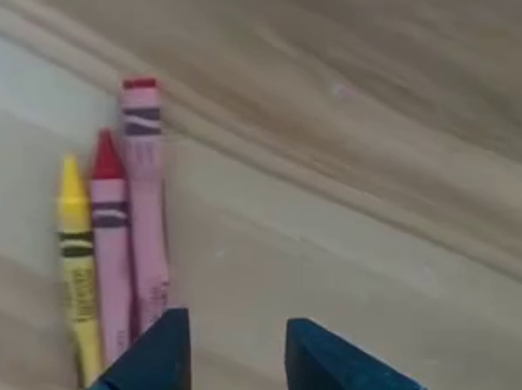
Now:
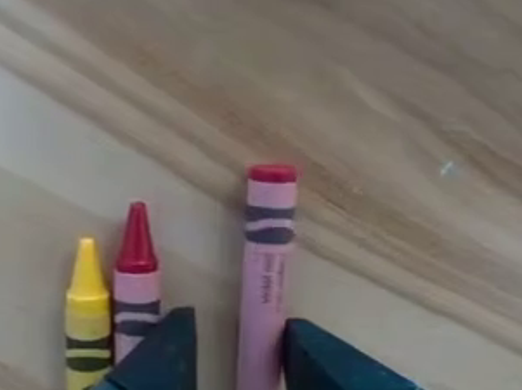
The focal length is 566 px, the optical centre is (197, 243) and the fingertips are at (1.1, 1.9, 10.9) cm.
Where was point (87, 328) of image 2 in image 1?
[73, 224]
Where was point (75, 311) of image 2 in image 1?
[63, 211]
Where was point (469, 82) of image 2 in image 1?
[346, 22]
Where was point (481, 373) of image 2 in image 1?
[383, 252]
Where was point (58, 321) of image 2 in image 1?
[50, 220]
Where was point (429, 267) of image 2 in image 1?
[329, 166]
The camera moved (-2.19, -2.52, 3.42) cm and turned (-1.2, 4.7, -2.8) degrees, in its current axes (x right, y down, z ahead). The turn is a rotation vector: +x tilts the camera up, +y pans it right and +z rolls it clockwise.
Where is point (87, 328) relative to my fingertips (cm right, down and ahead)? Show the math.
Same point in image 1: (73, 224)
Lens distortion: small
Without the rotation = (73, 224) rotated by (1.2, -4.7, 2.8) degrees = (25, 204)
Parallax in y = 204 - 328 = -124 px
Pixels from centre = 204 - 243 = -39 px
Depth = (focal length * move down - pixels from centre * move ahead) / parallax = (566 * (-2.52) - (-39) * 3.42) / (-124) = (-1426.32 - (-133.38)) / (-124) = -1292.94 / (-124) = 10.4 cm
Right of the camera = (x - centre x) * depth / focal length = (87 - 197) * 10.4 / 566 = -2.0 cm
Down from the camera = (y - centre y) * depth / focal length = (328 - 243) * 10.4 / 566 = 1.6 cm
Offset = (right, down, depth) - fingertips = (-2.0, 1.6, 10.4) - (1.1, 1.9, 10.9) = (-3.1, -0.3, -0.5) cm
Between the fingers? maybe
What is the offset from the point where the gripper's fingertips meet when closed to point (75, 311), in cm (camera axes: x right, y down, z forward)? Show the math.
Same point in image 1: (63, 211)
Lens distortion: small
Without the rotation = (63, 211) rotated by (1.2, -4.7, 2.8) degrees = (15, 190)
Parallax in y = 190 - 311 = -121 px
Pixels from centre = 190 - 243 = -53 px
Depth = (focal length * move down - pixels from centre * move ahead) / parallax = (566 * (-2.52) - (-53) * 3.42) / (-121) = (-1426.32 - (-181.26)) / (-121) = -1245.06 / (-121) = 10.3 cm
Right of the camera = (x - centre x) * depth / focal length = (75 - 197) * 10.3 / 566 = -2.2 cm
Down from the camera = (y - centre y) * depth / focal length = (311 - 243) * 10.3 / 566 = 1.2 cm
Offset = (right, down, depth) - fingertips = (-2.2, 1.2, 10.3) - (1.1, 1.9, 10.9) = (-3.3, -0.7, -0.6) cm
Between the fingers? maybe
